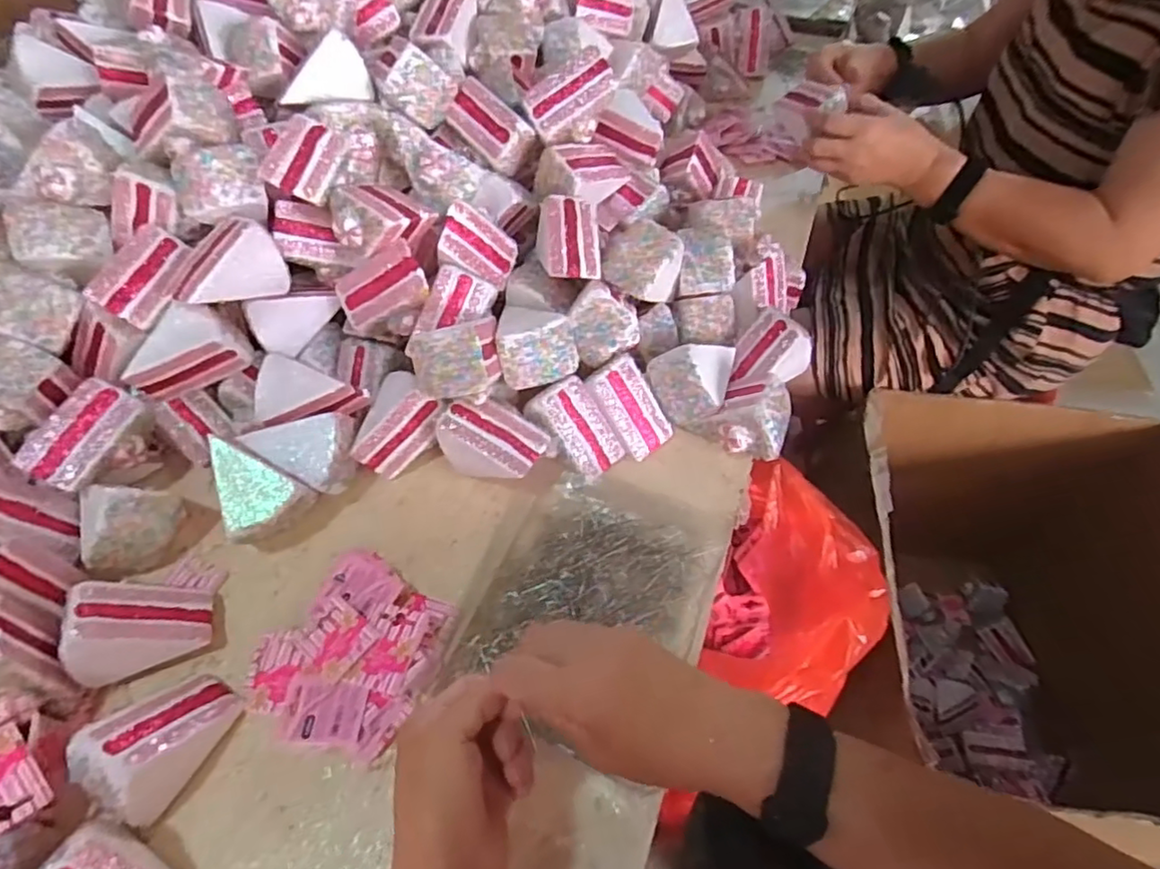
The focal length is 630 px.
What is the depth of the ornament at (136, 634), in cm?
45.3
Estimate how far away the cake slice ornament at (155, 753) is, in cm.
41.7
